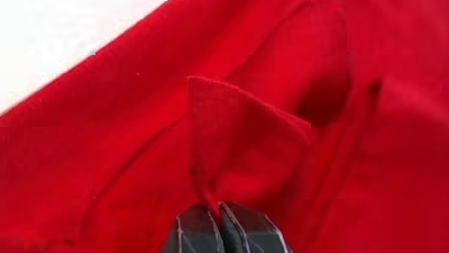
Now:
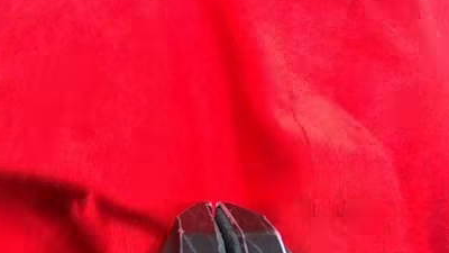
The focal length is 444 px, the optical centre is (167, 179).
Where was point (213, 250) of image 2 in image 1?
on the gripper
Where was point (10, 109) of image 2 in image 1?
out of view
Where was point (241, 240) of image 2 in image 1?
on the gripper
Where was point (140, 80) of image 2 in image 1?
out of view
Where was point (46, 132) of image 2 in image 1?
out of view
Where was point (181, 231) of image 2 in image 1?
on the gripper
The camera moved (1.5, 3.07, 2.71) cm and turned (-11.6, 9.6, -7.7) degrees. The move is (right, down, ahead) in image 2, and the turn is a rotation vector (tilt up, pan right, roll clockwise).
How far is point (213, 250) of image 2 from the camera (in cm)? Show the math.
Match in image 1: it moves with the camera, so can't triangulate
Estimated depth: about 7.2 cm
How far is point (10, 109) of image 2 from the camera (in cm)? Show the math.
Match in image 1: out of view, so can't triangulate
Estimated depth: about 8.6 cm
